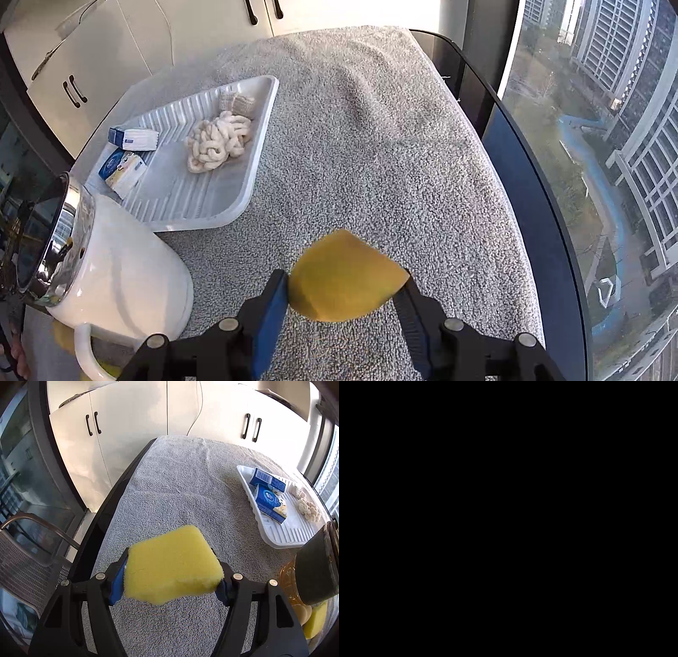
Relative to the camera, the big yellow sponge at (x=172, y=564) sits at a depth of 8 centimeters.
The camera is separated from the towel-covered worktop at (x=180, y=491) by 22 centimeters.
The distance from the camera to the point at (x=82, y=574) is 13 centimeters.
